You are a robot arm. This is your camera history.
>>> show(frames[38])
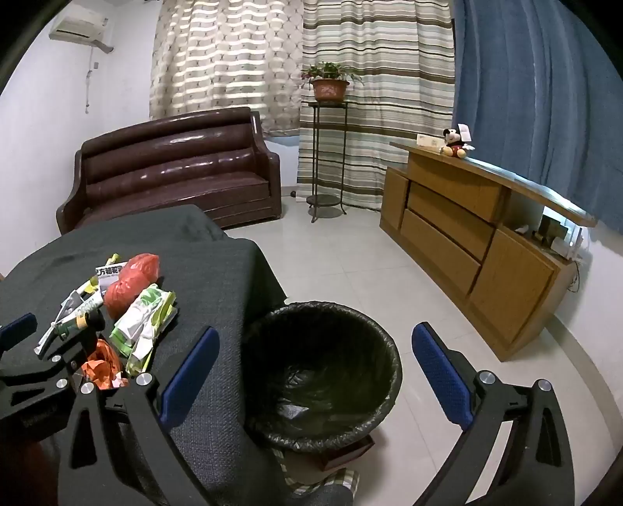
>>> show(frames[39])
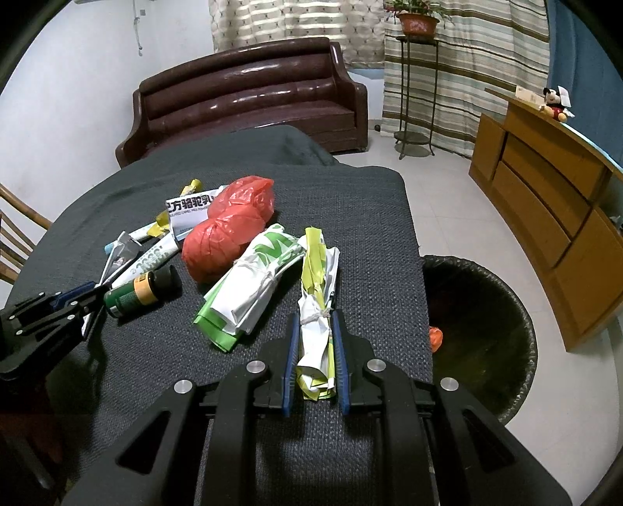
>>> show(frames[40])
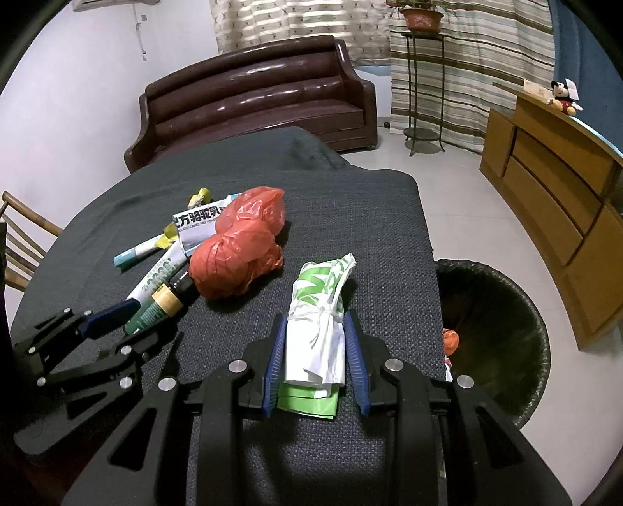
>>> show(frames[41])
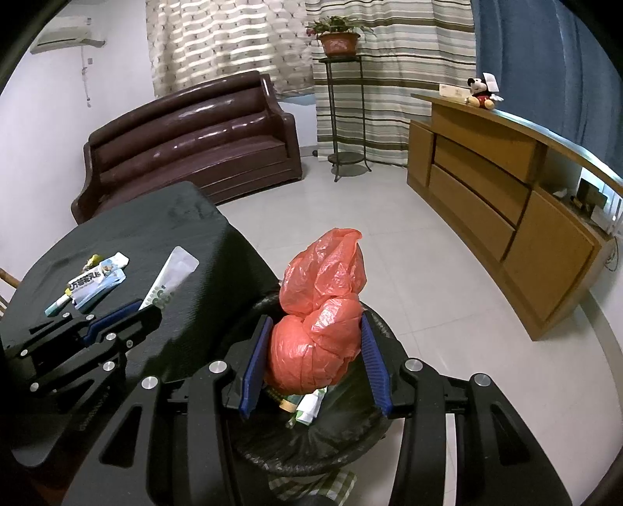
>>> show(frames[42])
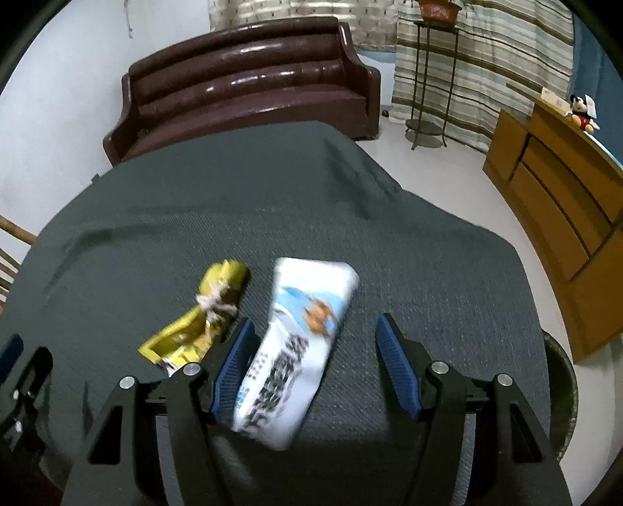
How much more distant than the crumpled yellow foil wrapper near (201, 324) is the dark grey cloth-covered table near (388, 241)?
0.04 metres

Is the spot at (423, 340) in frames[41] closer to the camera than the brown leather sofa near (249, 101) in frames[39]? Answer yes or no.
yes

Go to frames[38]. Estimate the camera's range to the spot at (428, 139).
1.16 metres

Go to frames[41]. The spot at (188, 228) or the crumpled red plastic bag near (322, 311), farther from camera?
the spot at (188, 228)

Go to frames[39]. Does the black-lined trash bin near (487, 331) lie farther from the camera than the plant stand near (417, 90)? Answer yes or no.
no

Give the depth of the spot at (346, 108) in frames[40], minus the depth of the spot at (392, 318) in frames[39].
1.30 metres

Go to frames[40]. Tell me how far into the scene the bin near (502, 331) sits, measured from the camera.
0.24 metres

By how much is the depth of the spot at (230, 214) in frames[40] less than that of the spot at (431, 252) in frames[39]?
0.79 metres

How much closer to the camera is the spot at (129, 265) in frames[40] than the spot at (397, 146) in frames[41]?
1.51 metres

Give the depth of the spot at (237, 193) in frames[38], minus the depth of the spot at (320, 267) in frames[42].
1.49 metres

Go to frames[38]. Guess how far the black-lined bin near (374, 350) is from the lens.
0.33 metres

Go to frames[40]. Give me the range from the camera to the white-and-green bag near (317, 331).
0.10 metres

